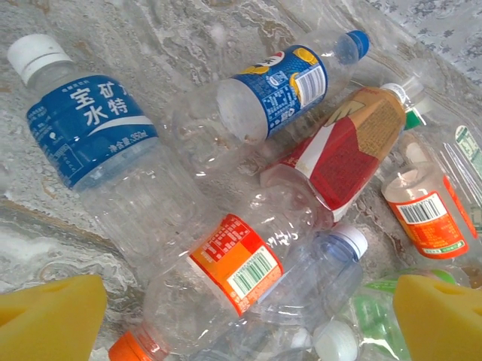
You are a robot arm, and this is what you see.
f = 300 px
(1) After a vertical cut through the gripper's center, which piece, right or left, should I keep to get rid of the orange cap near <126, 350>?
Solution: right
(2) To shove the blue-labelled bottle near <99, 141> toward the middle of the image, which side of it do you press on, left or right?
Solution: left
